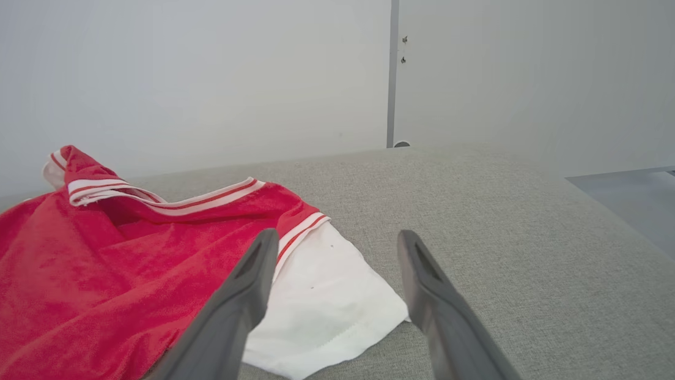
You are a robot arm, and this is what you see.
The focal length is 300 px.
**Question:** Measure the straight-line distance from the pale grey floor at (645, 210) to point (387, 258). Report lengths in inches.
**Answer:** roughly 40.3 inches

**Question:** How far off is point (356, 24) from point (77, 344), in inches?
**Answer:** roughly 21.6 inches

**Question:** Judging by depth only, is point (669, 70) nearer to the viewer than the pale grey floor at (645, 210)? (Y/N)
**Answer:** Y

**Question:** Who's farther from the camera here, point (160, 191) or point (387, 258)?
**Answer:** point (160, 191)

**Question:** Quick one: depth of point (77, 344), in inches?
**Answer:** roughly 6.8 inches

